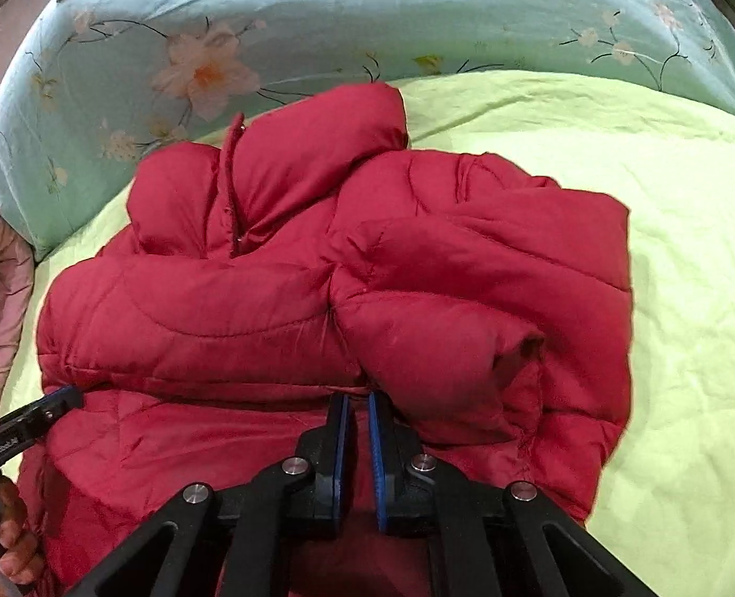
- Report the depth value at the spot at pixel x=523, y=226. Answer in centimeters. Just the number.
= 10.6
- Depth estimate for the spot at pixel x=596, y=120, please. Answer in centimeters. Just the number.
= 18.5
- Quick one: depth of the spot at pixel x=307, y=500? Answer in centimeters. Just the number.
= 6.6
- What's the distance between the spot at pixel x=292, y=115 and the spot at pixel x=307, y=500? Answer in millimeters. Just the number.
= 228
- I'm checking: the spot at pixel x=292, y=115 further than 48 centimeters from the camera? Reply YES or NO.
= NO.
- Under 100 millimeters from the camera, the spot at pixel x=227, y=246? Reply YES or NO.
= NO.
